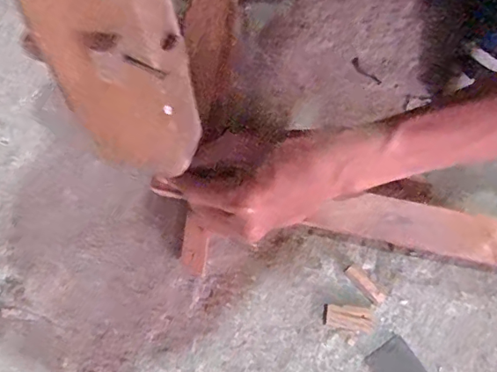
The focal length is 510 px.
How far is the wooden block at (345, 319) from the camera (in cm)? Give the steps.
Edge pixels: (323, 315), (373, 321)
Physical size ~ 4.1 cm
Apparent size = sqrt((373 - 323)**2 + (321 - 315)**2) = 50 px
Depth = focal length * physical size / apparent size = 510 * 4.1 / 50 = 41.8 cm
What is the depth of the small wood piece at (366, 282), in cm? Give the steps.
Edge pixels: (348, 266), (383, 302)
Physical size ~ 4.2 cm
Apparent size = sqrt((383 - 348)**2 + (302 - 266)**2) = 50 px
Depth = focal length * physical size / apparent size = 510 * 4.2 / 50 = 42.8 cm
